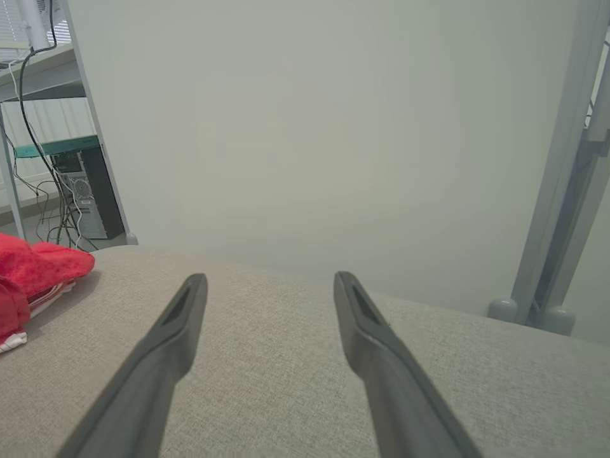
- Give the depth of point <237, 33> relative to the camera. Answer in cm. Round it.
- ~56 cm
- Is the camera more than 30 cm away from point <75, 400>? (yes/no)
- No
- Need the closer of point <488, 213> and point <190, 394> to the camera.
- Point <190, 394>
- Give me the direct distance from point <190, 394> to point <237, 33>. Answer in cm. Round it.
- ~59 cm
